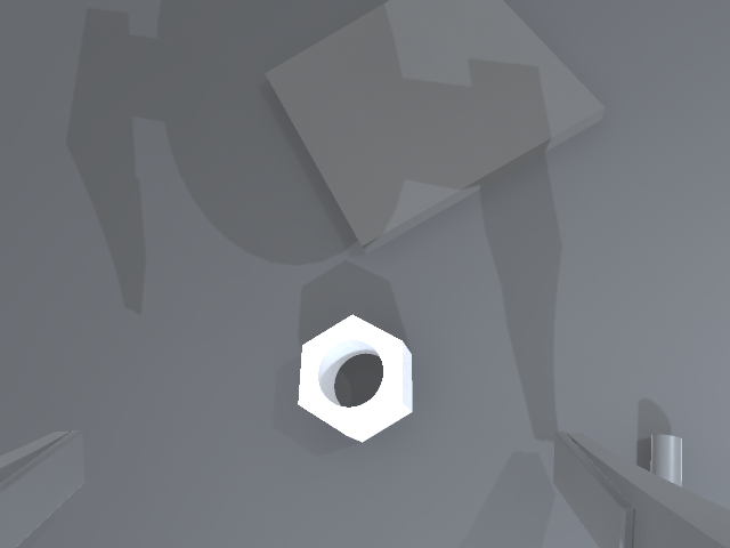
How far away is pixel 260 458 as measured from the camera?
0.148 metres

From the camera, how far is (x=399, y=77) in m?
0.177

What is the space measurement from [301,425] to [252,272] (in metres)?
0.049

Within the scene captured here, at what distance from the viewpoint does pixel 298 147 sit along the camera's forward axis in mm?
184

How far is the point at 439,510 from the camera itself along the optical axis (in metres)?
0.133

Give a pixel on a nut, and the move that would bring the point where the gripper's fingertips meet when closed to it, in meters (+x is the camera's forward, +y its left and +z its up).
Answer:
(331, 360), offset (0.022, -0.001, 0.018)

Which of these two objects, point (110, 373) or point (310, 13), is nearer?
point (110, 373)

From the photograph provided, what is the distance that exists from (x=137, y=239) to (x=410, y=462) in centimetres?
11.4

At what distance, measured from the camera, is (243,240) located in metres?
0.175

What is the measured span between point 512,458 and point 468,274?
4.8 cm

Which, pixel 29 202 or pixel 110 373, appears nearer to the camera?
pixel 110 373

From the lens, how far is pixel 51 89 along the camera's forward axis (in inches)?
8.89

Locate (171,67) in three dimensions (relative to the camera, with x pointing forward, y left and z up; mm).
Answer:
(213, 73, 78)

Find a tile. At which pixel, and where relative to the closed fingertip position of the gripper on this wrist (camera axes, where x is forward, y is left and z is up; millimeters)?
(427, 107), offset (48, -29, 90)

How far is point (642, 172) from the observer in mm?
152

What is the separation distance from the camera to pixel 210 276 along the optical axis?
173mm

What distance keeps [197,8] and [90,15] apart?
5.2 cm

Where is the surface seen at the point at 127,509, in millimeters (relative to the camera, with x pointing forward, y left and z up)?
(152, 64, -63)

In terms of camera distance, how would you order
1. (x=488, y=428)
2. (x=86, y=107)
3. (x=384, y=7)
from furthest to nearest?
(x=86, y=107)
(x=384, y=7)
(x=488, y=428)
